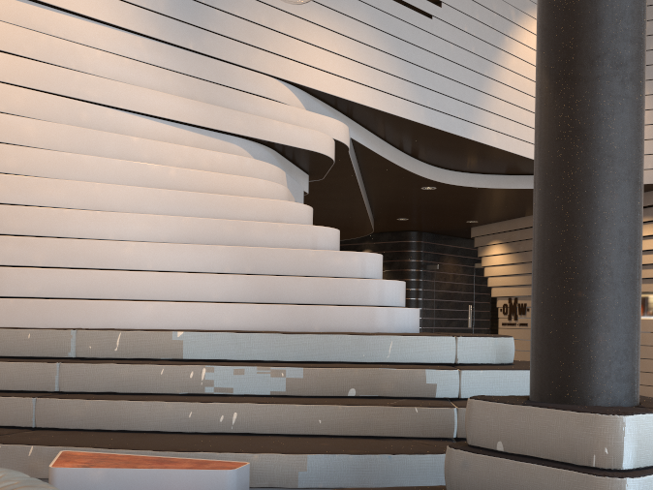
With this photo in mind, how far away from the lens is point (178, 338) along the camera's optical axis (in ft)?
15.8

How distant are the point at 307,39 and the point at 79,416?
3907 mm

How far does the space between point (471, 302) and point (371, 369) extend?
11.1m

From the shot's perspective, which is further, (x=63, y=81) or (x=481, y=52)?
(x=481, y=52)

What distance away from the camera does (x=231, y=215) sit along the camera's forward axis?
18.5 feet

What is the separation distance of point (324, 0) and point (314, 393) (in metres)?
3.87

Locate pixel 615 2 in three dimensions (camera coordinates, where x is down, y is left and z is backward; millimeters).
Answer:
(-815, -976, -2993)

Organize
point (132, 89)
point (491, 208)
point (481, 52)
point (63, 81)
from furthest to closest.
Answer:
point (491, 208) → point (481, 52) → point (132, 89) → point (63, 81)

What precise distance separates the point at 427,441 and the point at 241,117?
121 inches

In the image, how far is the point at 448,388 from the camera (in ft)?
15.4

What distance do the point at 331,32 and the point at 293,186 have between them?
4.43ft

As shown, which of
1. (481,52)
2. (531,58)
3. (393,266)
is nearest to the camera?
(481,52)

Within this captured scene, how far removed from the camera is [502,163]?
10.3m

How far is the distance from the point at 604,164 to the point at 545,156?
20cm

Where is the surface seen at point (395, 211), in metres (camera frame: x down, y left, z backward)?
(-0.51, -1.08, -13.46)

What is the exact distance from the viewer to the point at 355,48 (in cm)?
758

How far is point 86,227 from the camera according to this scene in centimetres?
510

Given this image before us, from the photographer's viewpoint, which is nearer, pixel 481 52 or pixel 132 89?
pixel 132 89

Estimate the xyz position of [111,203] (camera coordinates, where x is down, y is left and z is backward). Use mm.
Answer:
(-250, 1319, -5261)

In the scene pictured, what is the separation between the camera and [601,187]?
2935mm

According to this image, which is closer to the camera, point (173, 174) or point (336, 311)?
point (336, 311)

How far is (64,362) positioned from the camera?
4.62 m

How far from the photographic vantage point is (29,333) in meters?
4.77
